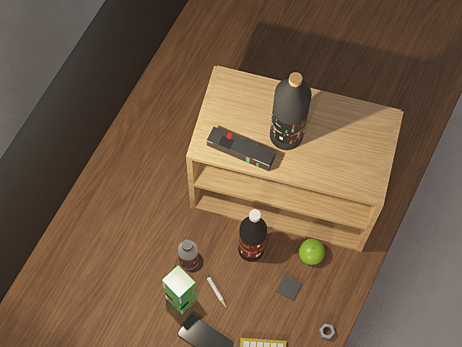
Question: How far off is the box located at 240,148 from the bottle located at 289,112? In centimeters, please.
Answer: approx 22 centimetres

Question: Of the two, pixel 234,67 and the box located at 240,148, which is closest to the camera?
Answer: The box located at 240,148 is nearer.

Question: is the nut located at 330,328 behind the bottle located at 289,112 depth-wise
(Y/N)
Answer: Y.

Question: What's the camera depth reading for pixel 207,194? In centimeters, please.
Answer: Close to 270 centimetres.

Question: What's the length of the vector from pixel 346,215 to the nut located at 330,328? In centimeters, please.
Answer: My estimate is 33 centimetres.

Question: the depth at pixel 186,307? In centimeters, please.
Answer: That's 256 centimetres.

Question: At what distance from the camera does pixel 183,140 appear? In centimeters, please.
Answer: Depth: 278 centimetres.

